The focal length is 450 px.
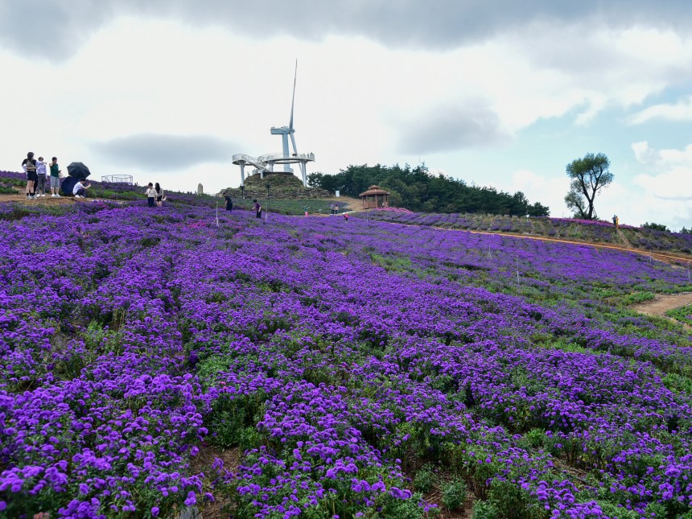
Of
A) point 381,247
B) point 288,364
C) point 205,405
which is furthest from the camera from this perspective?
point 381,247

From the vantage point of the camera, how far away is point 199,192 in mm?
58118

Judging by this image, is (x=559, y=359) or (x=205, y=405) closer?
(x=205, y=405)

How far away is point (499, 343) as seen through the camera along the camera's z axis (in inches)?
449

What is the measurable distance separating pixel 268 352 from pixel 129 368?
240cm

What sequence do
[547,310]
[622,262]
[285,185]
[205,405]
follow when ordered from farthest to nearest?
[285,185], [622,262], [547,310], [205,405]

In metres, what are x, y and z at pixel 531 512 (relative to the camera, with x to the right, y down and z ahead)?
(2.11, 2.88, 5.09)

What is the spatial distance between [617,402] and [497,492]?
178 inches

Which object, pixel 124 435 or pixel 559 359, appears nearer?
pixel 124 435

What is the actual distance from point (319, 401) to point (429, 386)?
2576 millimetres

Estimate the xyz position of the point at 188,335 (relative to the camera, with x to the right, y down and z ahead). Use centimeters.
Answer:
(-325, 158, 934)

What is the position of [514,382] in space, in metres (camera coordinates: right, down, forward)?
(3.33, 2.43, 8.84)

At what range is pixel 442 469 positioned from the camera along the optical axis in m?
6.39

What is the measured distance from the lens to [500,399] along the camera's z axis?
796cm

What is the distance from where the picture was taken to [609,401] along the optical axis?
8.62 metres

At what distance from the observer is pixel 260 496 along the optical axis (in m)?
4.76

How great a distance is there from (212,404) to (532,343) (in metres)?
8.89

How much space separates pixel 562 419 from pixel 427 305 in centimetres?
694

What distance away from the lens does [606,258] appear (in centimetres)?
3667

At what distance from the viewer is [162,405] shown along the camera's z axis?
618 centimetres

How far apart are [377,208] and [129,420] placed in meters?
60.9

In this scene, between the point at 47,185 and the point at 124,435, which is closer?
the point at 124,435

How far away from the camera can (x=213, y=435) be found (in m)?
6.35
